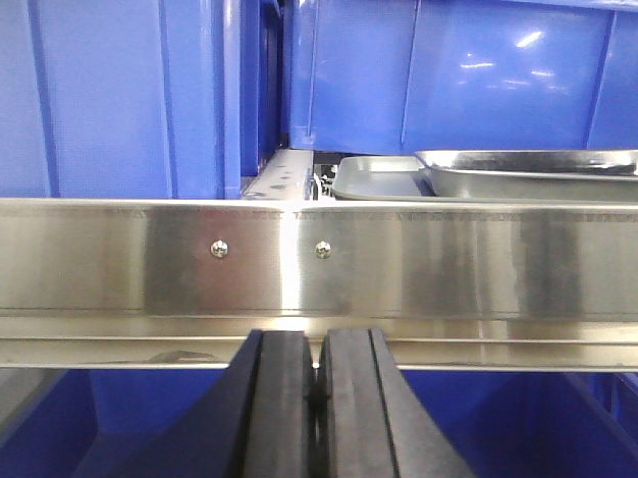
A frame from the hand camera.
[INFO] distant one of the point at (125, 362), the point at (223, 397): the point at (125, 362)
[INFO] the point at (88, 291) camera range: 10.7in
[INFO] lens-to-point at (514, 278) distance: 11.1in
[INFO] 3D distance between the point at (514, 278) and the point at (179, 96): 8.4in
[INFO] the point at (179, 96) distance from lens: 11.1in
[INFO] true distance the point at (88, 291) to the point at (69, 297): 0.4in
